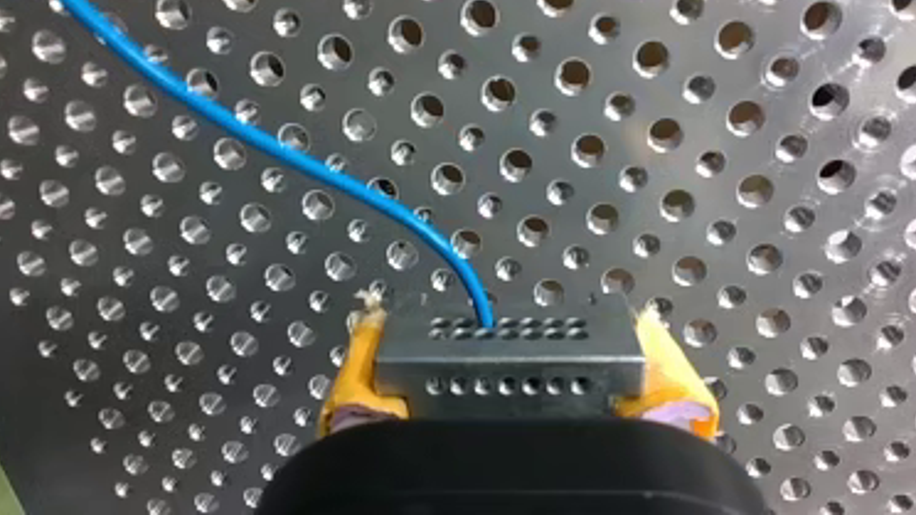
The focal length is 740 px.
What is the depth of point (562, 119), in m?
0.196
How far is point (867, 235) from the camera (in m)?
0.198
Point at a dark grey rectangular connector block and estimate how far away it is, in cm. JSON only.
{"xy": [538, 368], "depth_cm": 10.9}
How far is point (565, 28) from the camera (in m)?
0.187
